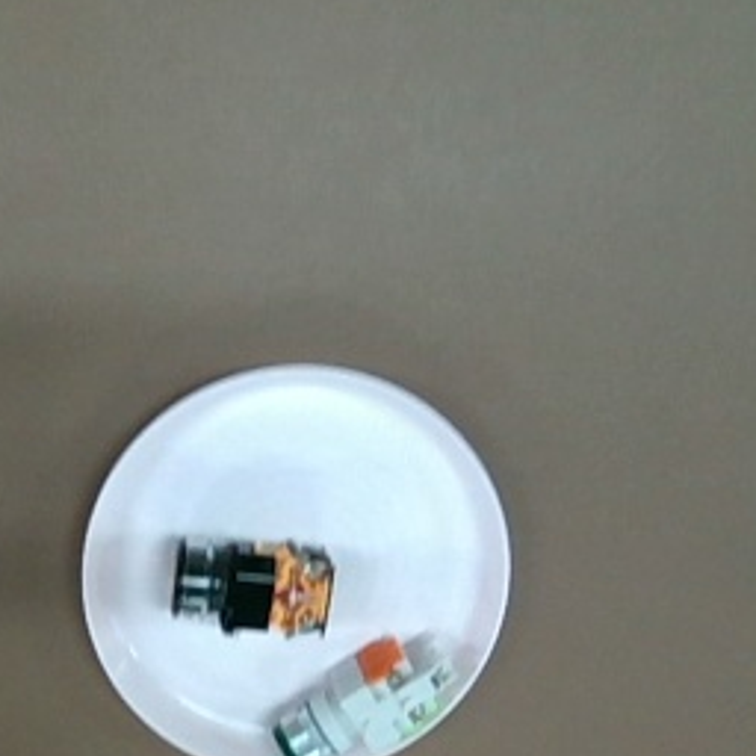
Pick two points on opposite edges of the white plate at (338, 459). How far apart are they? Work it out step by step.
Actual span ≈ 18.3 cm
Edges: (84, 572), (509, 572)
Apparent span = 509 − 84 = 425 px
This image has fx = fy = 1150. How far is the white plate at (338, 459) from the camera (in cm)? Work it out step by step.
Distance from the camera = focal length × actual span ÷ apparent span = 1150 × 18.3 ÷ 425 = 49.5 cm
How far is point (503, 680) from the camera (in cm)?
52.2
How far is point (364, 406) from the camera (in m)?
0.48
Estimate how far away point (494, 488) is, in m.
0.50
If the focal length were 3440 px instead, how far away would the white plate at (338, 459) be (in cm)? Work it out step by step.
Distance from the camera = focal length × actual span ÷ apparent span = 3440 × 18.3 ÷ 425 = 148.1 cm
